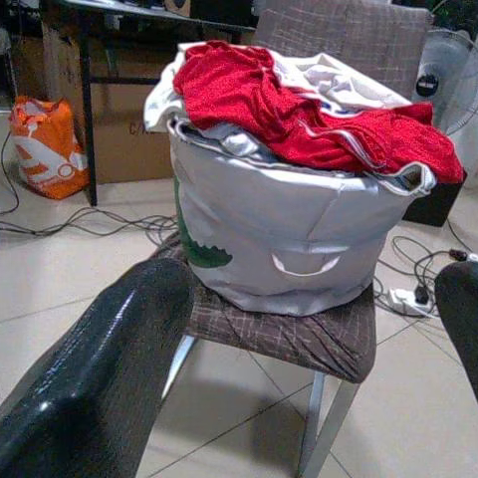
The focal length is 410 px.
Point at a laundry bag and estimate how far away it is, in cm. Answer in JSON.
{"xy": [53, 161], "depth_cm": 138.5}
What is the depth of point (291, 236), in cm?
54.2
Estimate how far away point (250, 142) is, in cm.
47.9
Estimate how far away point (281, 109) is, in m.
0.49
